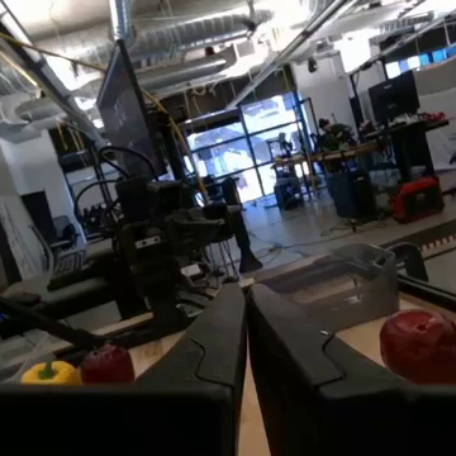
Question: Is the dark maroon round toy apple @ (423, 348) left or right of the gripper, and by how much, in millimetres?
Answer: Roughly 176 mm to the right.

Question: How far should the end effector advance along its axis to be level with the dark maroon round toy apple @ (423, 348), in millimetres?
Answer: 201 mm in the pointing direction.

Question: In its own camera frame, must the tool tip rise or drop to point straight at the dark maroon round toy apple @ (423, 348)?
Answer: It's down.

